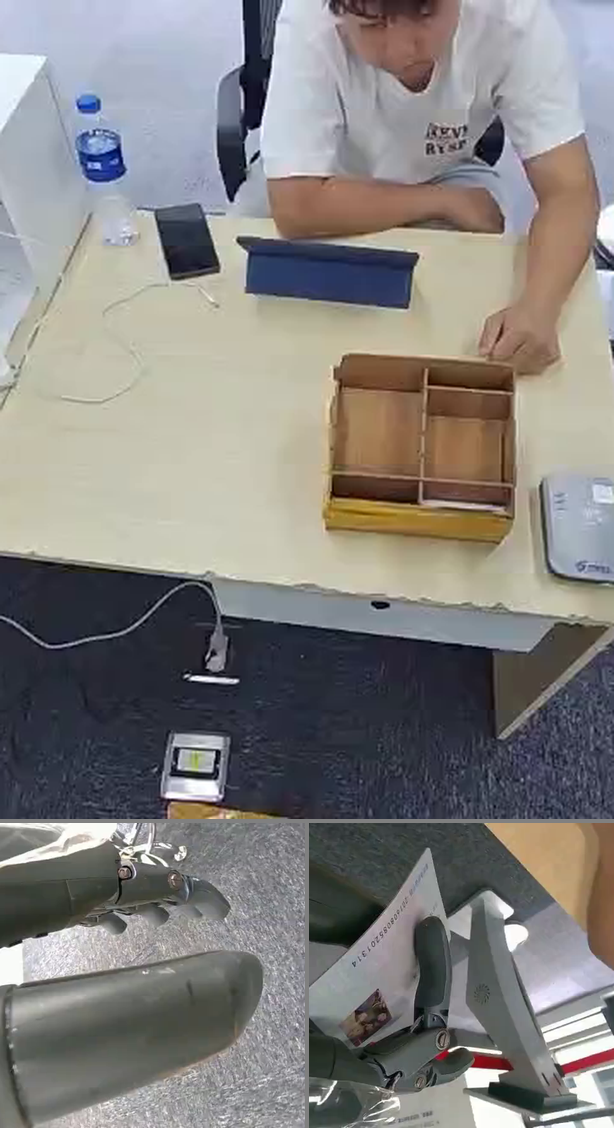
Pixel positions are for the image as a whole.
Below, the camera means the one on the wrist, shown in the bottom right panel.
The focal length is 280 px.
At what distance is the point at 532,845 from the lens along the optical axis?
0.358 m

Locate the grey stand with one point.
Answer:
(500, 994)

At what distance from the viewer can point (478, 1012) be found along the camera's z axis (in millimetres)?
1157

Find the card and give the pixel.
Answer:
(390,975)

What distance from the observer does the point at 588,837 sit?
1.259ft

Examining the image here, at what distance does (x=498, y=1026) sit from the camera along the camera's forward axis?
42.57 inches
